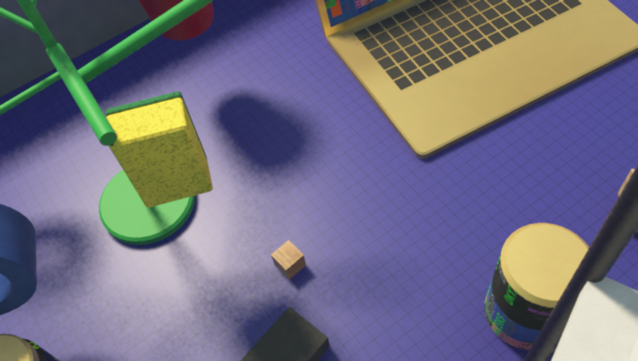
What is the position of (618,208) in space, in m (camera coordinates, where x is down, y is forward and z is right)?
(0.014, 0.306, 0.145)

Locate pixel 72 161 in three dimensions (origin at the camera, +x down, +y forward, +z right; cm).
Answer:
(-2.2, 74.2, -28.9)

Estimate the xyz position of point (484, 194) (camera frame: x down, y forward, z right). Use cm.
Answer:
(1.5, 66.7, 17.4)

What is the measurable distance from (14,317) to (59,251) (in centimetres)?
7.8

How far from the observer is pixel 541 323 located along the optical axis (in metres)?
0.52

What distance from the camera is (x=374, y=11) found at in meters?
0.81

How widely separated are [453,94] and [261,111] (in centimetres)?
22.6

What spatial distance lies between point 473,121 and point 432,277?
7.52 inches

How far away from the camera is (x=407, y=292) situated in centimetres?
61.6

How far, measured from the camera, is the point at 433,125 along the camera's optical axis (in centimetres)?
70.7

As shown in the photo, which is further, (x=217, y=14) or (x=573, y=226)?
(x=217, y=14)

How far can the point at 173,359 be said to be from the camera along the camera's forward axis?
600 millimetres

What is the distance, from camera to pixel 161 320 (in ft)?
2.04

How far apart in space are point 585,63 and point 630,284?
0.27m

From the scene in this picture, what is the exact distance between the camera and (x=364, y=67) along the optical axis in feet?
2.51

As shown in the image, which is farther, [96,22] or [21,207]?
[96,22]

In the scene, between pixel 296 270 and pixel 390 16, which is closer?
pixel 296 270

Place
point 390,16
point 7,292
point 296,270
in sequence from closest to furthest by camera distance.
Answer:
point 7,292, point 296,270, point 390,16

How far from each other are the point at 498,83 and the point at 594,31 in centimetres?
14.4

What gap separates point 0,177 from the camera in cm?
73.9

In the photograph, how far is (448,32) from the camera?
781mm

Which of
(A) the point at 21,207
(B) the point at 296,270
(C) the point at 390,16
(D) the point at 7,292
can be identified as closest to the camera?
(D) the point at 7,292

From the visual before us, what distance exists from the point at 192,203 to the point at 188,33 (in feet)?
0.59
